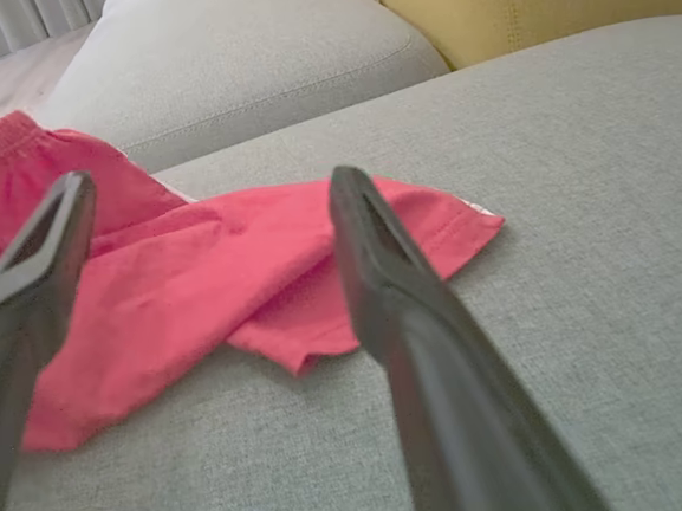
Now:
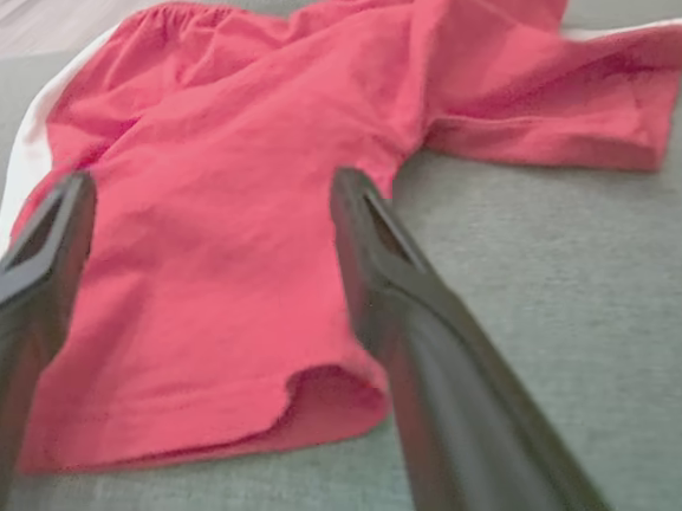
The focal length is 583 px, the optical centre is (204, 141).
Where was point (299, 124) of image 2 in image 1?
hidden
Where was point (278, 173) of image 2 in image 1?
hidden
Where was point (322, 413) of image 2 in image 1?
out of view
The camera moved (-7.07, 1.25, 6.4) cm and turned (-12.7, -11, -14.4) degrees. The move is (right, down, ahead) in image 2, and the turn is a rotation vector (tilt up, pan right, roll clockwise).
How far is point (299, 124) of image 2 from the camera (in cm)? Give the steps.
In image 1: hidden, so can't triangulate
Depth ~ 22.9 cm
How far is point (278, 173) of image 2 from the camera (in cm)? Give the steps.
In image 1: hidden, so can't triangulate
Depth ~ 22.2 cm
